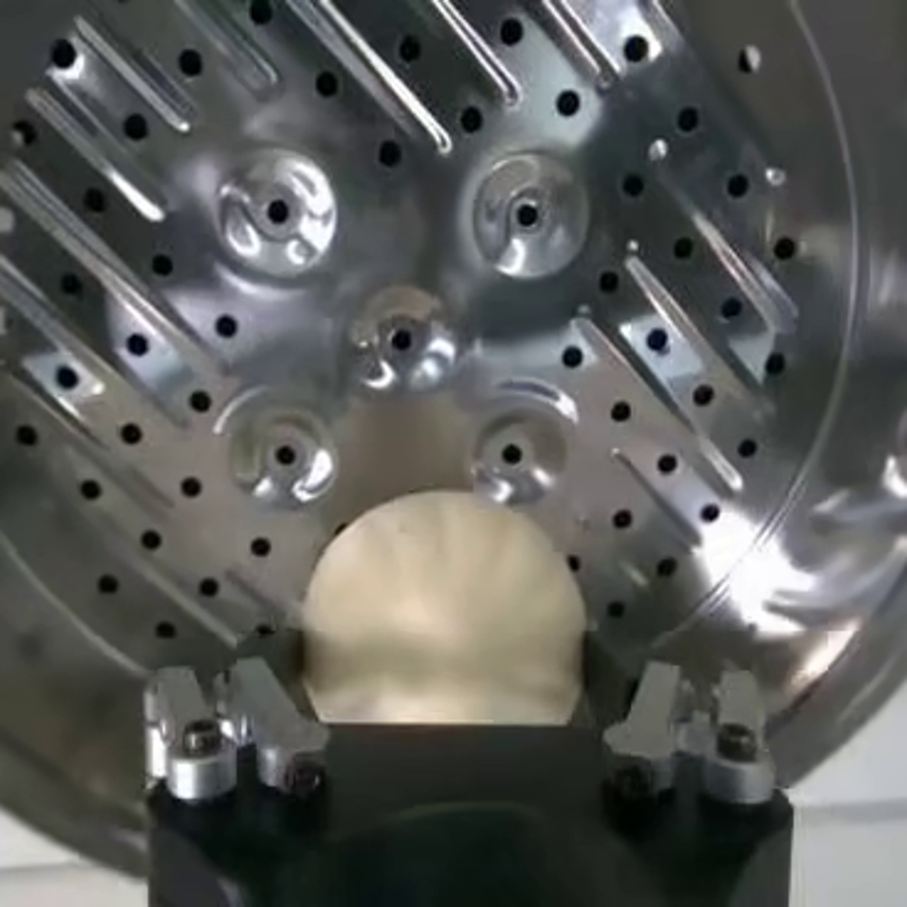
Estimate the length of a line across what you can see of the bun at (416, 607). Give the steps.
Actual size ≈ 8.6 cm
Endpoints: (301, 607), (585, 607)
Size in pixels = 585 - 301 = 284 px
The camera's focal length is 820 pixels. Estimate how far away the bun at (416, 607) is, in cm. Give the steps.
Depth = focal length × actual size / size in pixels = 820 × 8.6 / 284 = 24.8 cm
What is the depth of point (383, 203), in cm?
23.6
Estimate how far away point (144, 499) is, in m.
0.262
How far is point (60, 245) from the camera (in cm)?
23.5
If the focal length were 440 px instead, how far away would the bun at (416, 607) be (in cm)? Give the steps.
Depth = focal length × actual size / size in pixels = 440 × 8.6 / 284 = 13.3 cm
